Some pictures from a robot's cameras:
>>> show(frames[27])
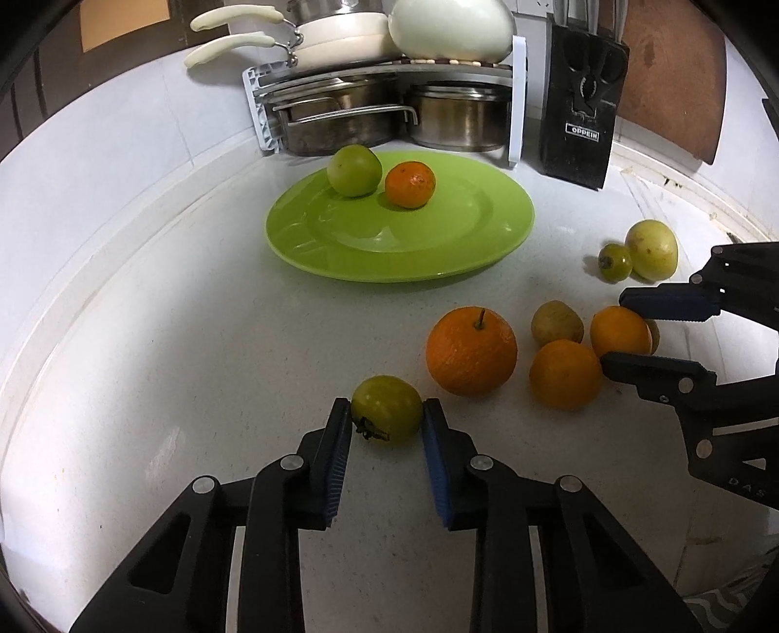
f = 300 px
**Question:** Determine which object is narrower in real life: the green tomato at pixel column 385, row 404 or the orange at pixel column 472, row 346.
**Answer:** The green tomato.

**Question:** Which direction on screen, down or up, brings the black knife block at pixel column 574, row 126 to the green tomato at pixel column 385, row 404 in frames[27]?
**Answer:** Down.

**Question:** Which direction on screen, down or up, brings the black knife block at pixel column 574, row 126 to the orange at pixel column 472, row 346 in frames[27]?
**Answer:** Down.

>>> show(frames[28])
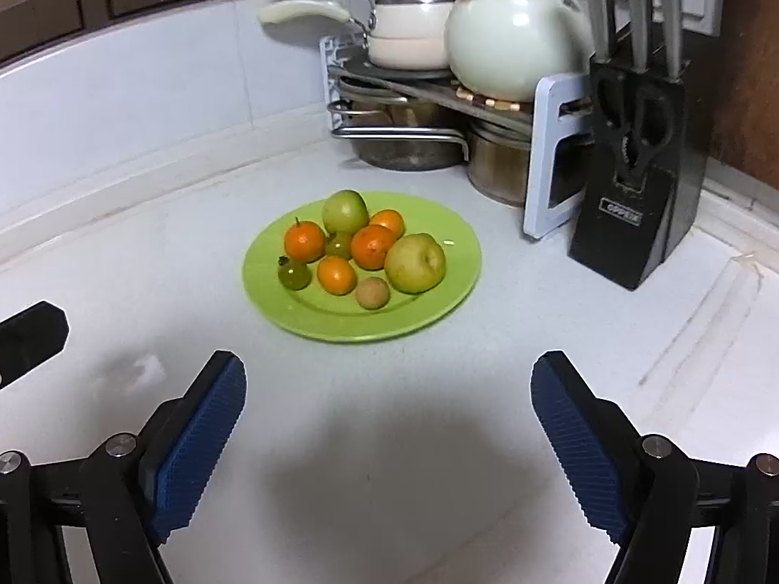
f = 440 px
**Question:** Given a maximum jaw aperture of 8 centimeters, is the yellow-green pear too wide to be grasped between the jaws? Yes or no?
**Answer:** No.

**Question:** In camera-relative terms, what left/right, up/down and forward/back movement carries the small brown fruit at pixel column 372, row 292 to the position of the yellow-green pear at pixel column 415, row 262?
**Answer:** 3.5 centimeters right, 2.4 centimeters up, 0.1 centimeters forward.

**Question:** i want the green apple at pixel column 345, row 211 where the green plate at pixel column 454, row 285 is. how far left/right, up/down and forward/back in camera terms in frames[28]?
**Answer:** 9.8 centimeters right, 6.6 centimeters down, 6.3 centimeters back.

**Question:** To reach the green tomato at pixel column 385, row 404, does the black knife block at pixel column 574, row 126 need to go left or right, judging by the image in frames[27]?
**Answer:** Left.

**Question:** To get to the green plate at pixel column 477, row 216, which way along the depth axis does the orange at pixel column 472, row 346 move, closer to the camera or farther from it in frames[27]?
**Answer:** Farther.

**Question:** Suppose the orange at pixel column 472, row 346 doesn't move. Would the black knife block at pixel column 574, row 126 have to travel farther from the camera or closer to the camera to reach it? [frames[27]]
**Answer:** Closer.

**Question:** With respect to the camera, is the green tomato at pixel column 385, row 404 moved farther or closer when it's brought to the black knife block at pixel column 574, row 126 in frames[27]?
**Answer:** Farther.

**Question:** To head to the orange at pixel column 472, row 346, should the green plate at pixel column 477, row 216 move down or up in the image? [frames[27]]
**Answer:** Down.

